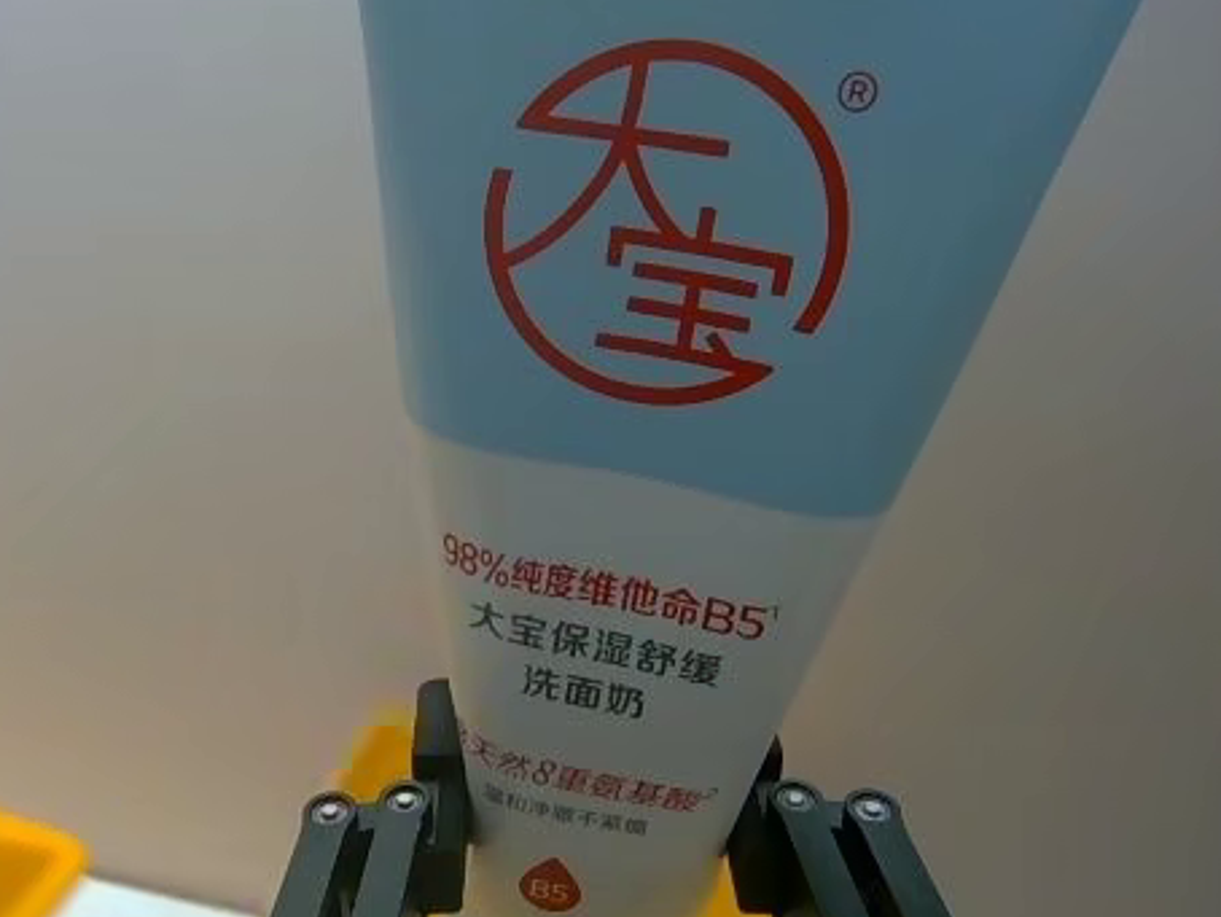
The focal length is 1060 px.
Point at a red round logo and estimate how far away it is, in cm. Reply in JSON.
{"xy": [681, 334], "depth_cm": 11.0}
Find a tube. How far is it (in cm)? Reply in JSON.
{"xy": [724, 127], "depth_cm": 9.7}
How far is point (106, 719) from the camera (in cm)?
44.5
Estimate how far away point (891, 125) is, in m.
0.095
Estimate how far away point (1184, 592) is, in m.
0.431
